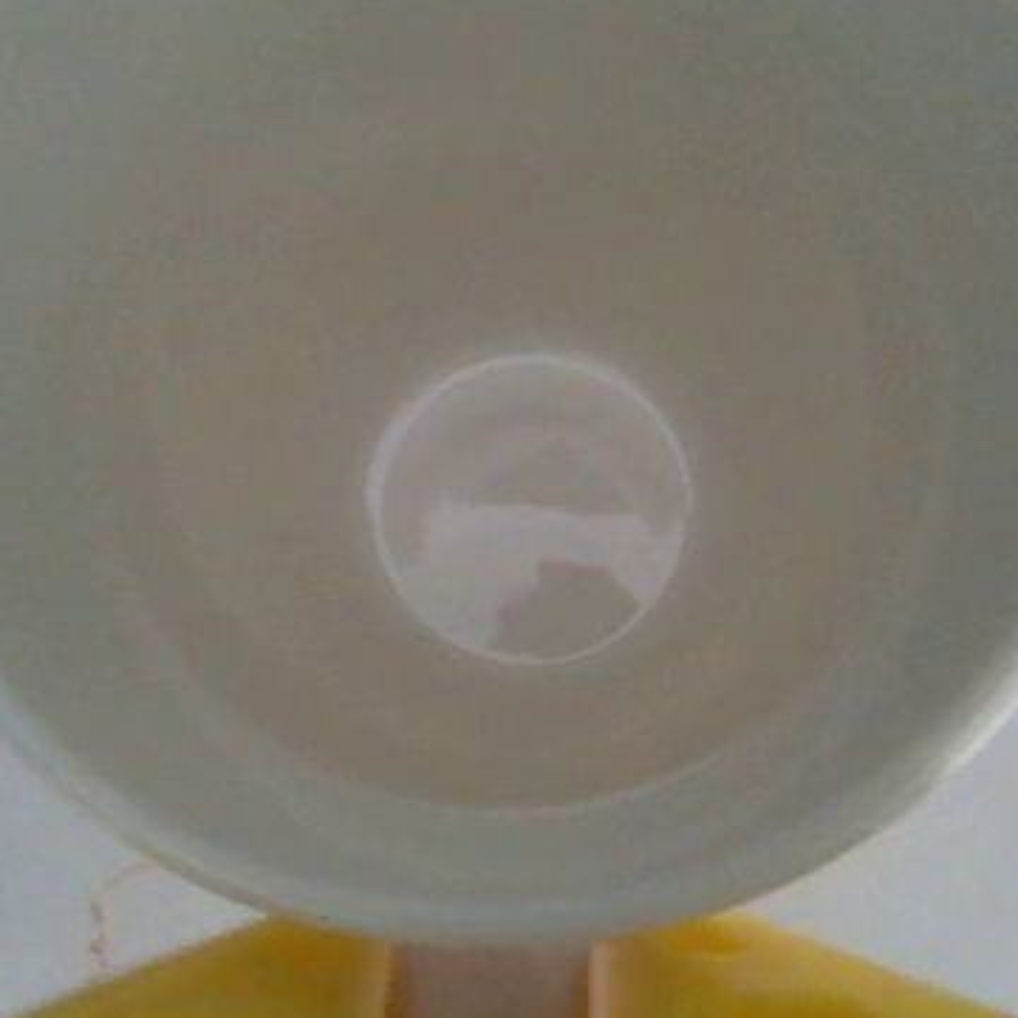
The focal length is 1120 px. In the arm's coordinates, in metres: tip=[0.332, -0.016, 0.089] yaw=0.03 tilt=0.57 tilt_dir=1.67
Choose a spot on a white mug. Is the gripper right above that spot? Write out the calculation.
White mug: pixel (510, 346)
Where the gripper would land: (517, 820)
Error right in the image ≈ 0.001 m
Error up in the image ≈ 0.064 m
Image right, in the arm's axes = (cos(yaw), sin(yaw)) = (cos(0.03), sin(0.03)) = (1.000, 0.030)
Image up, in the arm's axes = (-sin(yaw), cos(yaw)) = (-0.030, 1.000)
Move = error right * image right + error up * image up = 0.001 * (1.000, 0.030) + 0.064 * (-0.030, 1.000) = (-0.001, 0.064) m
New position = tip + move = (0.332, -0.016) + (-0.001, 0.064) = (0.331, 0.048) m
Distance to move = sqrt((-0.001)^2 + 0.064^2) = 0.064 m
Lined up (within 0.02 m)? 0.064 >= 0.02, so no
